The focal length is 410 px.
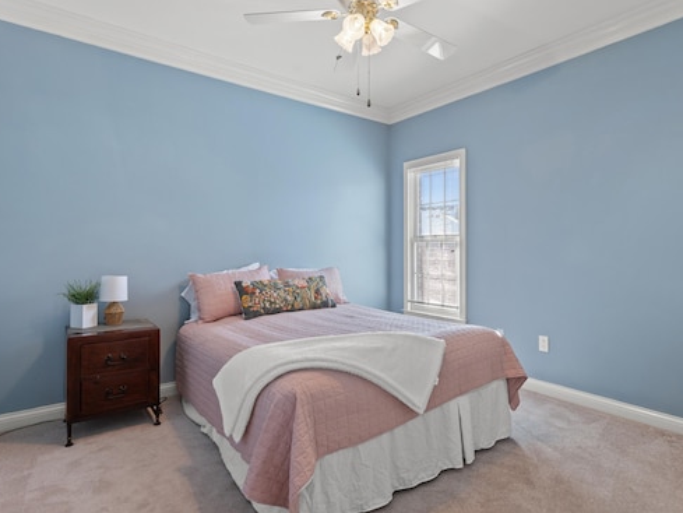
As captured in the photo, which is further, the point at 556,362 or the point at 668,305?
the point at 556,362

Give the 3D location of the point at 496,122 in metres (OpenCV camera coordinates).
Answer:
(1.38, -1.19, 3.54)

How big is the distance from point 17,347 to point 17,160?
1.21 metres

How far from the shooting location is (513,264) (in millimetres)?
3437

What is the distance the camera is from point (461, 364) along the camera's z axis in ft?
7.32

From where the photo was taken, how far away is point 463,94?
3.81 m

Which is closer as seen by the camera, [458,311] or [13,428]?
[13,428]

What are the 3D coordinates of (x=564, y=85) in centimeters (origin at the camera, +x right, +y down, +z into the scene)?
(173, -131, 302)

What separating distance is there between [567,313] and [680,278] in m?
0.80

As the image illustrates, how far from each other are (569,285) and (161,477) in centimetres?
292

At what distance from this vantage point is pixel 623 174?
2677 millimetres

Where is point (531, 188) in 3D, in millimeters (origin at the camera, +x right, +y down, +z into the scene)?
(1580, -567, 3280)

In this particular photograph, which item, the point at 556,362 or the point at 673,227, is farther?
the point at 556,362

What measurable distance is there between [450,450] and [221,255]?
95.9 inches

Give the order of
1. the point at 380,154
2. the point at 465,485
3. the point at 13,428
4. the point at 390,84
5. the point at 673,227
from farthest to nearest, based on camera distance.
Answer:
the point at 380,154 > the point at 390,84 > the point at 13,428 > the point at 673,227 > the point at 465,485

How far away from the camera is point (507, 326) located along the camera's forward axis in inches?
137

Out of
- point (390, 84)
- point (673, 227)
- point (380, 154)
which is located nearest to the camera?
point (673, 227)

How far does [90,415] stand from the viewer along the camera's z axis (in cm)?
266

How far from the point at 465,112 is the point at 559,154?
1.08 m

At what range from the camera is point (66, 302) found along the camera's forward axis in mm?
3053

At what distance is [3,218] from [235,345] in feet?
5.82

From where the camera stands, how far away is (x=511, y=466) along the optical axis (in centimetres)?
214

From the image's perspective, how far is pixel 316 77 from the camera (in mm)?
3826
